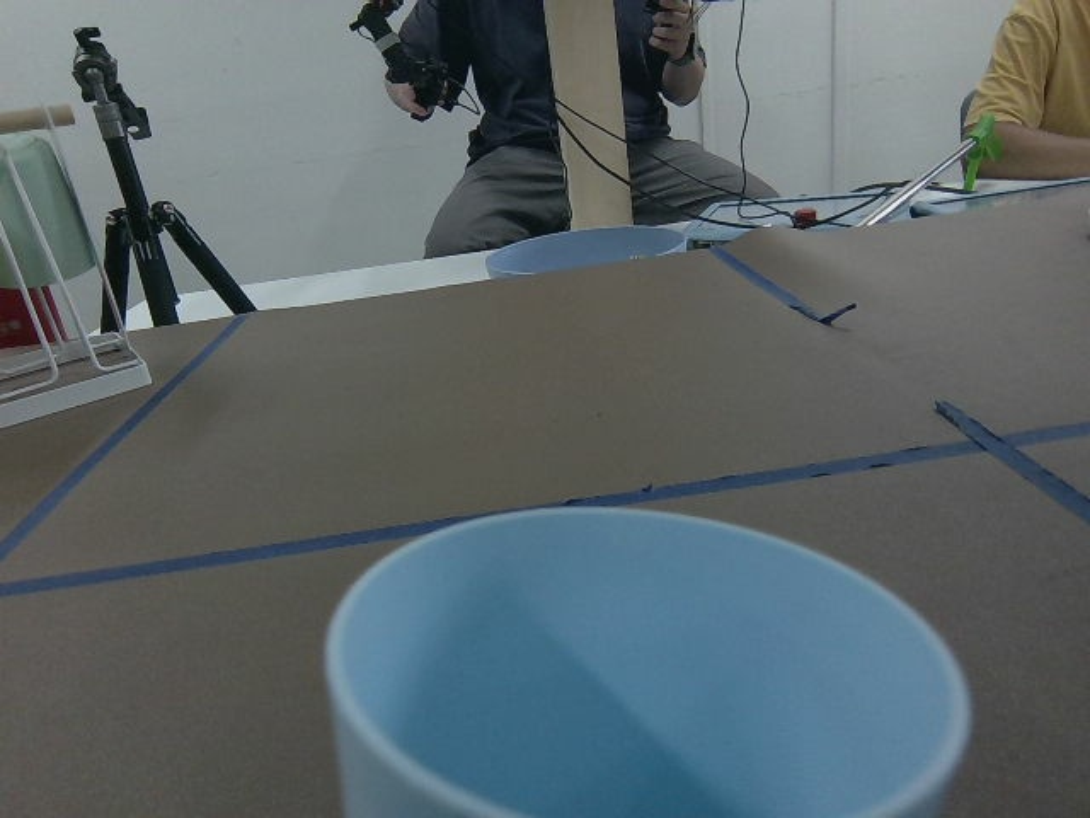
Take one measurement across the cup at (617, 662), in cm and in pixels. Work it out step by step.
Physical size ≈ 9.3 cm
Opposite edges: (326, 662), (954, 662)
Size in pixels = 954 - 326 = 628 px
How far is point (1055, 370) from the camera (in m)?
0.36
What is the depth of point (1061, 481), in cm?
27.8
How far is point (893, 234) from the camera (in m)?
0.64
